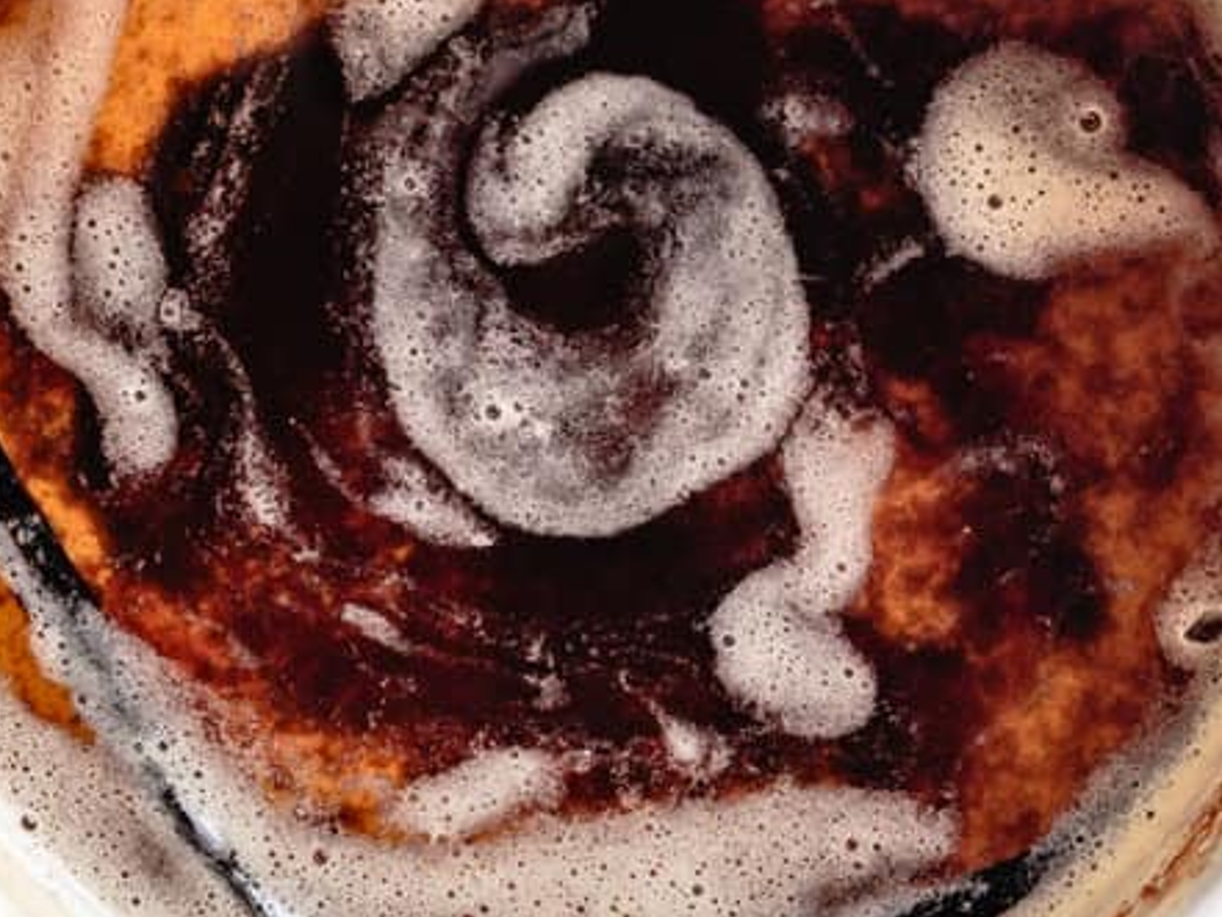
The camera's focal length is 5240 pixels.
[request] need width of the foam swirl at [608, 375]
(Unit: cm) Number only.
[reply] 3.5
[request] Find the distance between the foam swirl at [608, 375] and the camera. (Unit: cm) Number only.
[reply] 42.6
